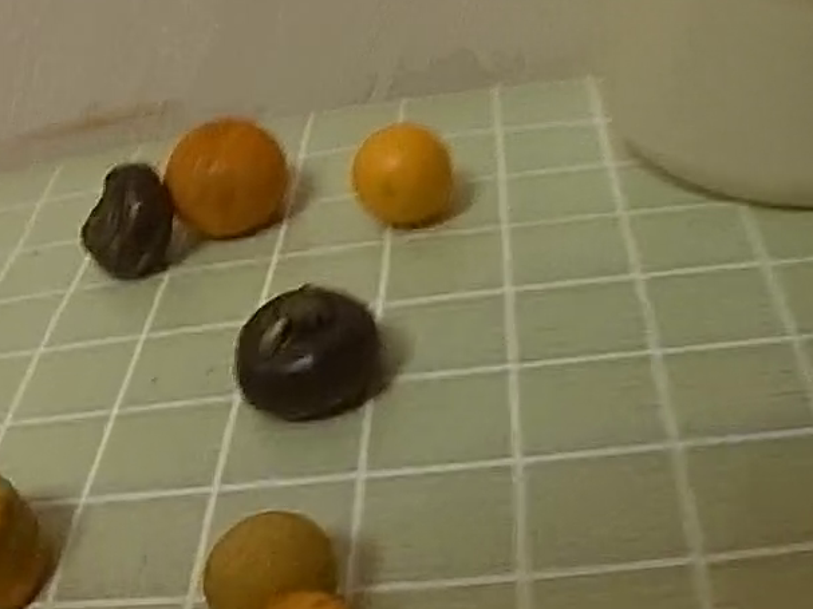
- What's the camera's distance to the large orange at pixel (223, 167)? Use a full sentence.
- In this image, the depth of the large orange at pixel (223, 167) is roughly 32.5 centimetres.
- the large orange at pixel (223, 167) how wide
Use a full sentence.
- For the large orange at pixel (223, 167), the width is 4.0 centimetres.
